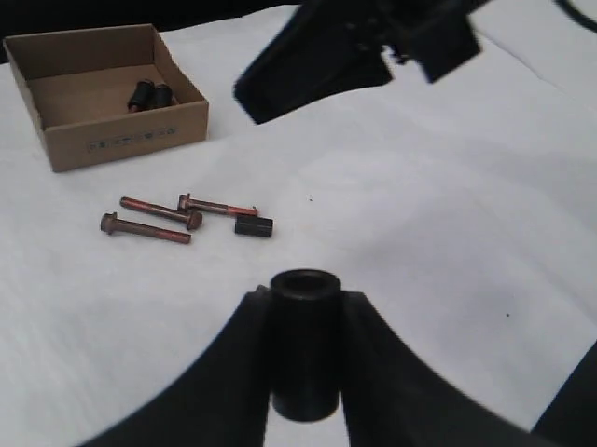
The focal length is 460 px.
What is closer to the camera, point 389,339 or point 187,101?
point 389,339

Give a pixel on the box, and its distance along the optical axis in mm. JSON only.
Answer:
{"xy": [111, 142], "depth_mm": 429}

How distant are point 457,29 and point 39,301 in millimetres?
338

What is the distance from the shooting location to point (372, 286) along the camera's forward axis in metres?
0.424

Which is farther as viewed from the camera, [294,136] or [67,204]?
[294,136]

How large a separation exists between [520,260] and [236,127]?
0.342 meters

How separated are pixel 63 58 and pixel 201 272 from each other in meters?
0.292

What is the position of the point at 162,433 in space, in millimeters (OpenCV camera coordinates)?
(-18, 30, 61)

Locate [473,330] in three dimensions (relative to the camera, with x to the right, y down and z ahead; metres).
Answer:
(0.155, 0.113, 0.413)

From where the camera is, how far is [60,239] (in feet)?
1.270

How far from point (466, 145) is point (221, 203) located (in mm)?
337

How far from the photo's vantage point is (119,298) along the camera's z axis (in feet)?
1.196

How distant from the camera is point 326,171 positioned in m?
0.514

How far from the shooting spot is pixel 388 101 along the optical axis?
634 mm

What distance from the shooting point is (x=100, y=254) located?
1.267ft

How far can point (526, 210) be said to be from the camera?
53.9 centimetres

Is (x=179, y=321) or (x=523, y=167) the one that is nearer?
(x=179, y=321)

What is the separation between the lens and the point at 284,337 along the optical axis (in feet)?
0.333
